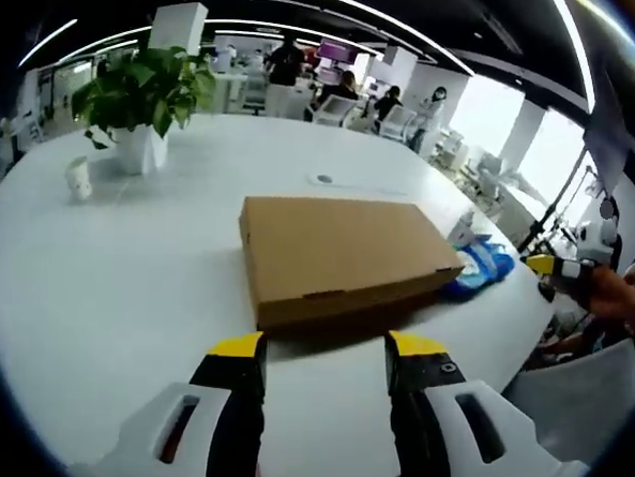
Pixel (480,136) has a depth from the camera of 366 cm.
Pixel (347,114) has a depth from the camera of 260 cm.
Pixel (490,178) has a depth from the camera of 278 cm.
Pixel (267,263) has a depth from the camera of 22 cm.
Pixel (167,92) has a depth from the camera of 32 cm.
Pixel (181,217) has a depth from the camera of 35 cm.
